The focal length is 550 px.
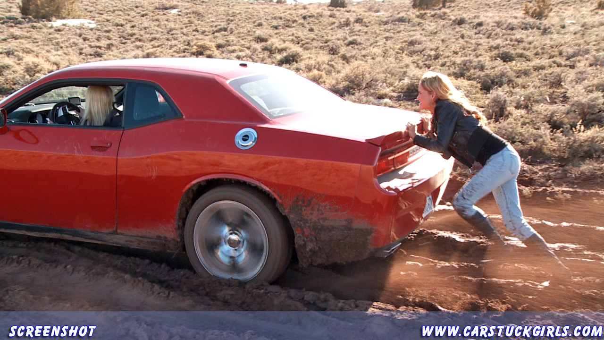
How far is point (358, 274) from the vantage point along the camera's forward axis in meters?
4.39

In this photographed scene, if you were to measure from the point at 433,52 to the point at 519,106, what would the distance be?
851cm

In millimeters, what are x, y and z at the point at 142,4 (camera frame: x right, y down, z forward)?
(-12416, -12856, 42375)

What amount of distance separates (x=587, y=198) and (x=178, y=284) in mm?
4390

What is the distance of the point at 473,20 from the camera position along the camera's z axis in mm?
25062

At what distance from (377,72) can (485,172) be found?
9.51 meters

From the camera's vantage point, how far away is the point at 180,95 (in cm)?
421

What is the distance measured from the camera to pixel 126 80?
174 inches

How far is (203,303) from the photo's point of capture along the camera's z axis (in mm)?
3842

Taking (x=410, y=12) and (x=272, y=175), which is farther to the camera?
(x=410, y=12)

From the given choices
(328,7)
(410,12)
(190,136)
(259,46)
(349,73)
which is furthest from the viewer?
(328,7)

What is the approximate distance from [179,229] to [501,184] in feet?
8.52

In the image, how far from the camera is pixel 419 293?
13.1ft

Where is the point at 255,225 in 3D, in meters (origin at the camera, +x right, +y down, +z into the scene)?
(-0.34, 0.40, 4.00)

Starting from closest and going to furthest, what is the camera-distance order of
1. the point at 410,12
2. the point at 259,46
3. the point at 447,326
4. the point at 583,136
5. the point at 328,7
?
the point at 447,326
the point at 583,136
the point at 259,46
the point at 410,12
the point at 328,7

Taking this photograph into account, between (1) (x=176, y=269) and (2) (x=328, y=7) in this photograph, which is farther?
(2) (x=328, y=7)

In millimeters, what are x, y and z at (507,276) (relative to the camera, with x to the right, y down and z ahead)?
(1565, 807, 4152)

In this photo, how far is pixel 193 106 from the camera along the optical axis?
4148mm

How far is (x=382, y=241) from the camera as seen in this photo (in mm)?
3674

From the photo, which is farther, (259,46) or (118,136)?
(259,46)

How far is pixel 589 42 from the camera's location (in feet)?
52.4

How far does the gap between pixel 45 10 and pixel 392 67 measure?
29.6 metres

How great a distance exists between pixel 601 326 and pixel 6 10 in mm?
43467
